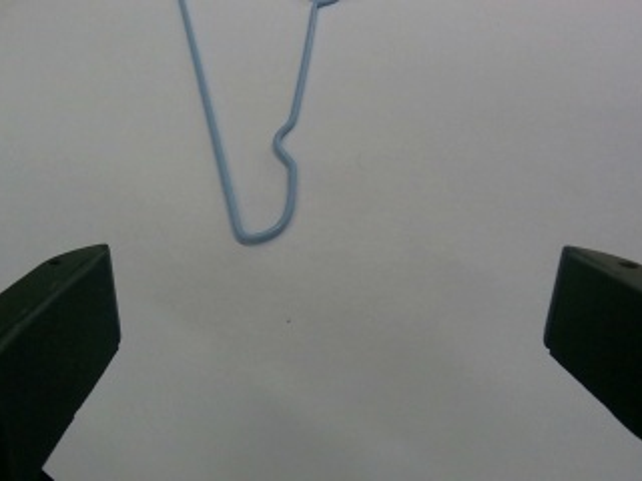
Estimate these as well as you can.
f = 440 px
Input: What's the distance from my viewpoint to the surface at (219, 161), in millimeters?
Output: 259 millimeters
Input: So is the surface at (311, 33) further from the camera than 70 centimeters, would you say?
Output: No
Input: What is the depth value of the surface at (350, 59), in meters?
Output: 0.306 meters
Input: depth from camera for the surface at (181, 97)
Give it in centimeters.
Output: 28.9 centimeters
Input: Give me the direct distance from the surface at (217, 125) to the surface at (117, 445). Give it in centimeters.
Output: 19.0 centimeters
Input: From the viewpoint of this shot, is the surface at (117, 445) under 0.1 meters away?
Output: No
